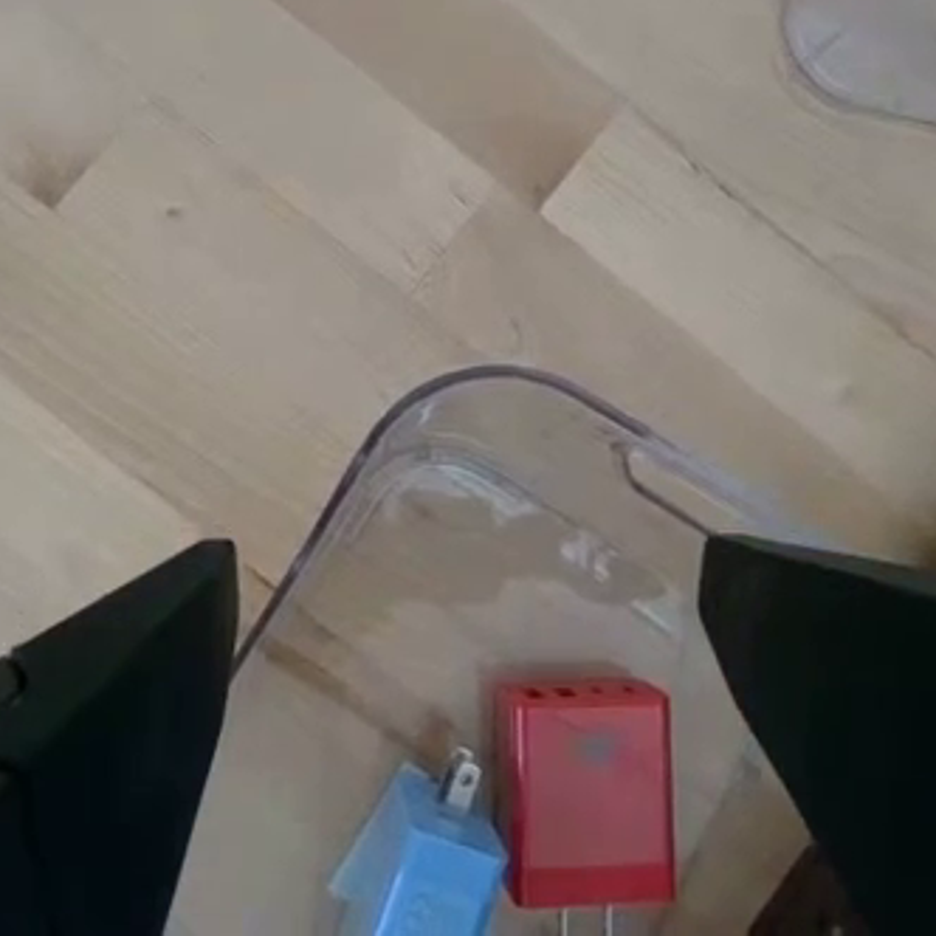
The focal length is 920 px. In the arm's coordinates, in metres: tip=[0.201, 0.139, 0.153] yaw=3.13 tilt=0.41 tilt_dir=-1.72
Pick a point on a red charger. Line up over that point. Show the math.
Red charger: at (579, 725)
Going straight down, the gripper lands at: (399, 512)
Offset right in the image ≈ 0.050 m
Offset up in the image ≈ -0.057 m
Image right, in the arm's axes = (cos(yaw), sin(yaw)) = (cos(3.13), sin(3.13)) = (-1.000, 0.012)
Image up, in the arm's axes = (-sin(yaw), cos(yaw)) = (-0.012, -1.000)
Move = offset right · image right + offset up · image up = 0.050 · (-1.000, 0.012) + (-0.057) · (-0.012, -1.000) = (-0.049, 0.058) m
New position = tip + move = (0.201, 0.139) + (-0.049, 0.058) = (0.152, 0.197) m
Distance to move = √((-0.049)² + 0.058²) = 0.076 m
Lined up before moving (within 0.02 m)? 0.076 ≥ 0.02, so no
